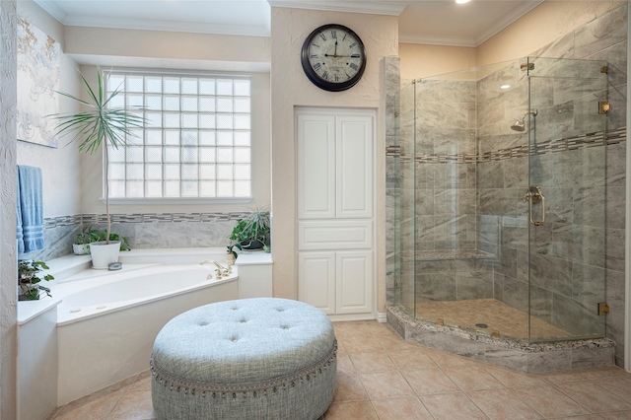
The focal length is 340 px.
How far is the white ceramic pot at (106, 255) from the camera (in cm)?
308.0
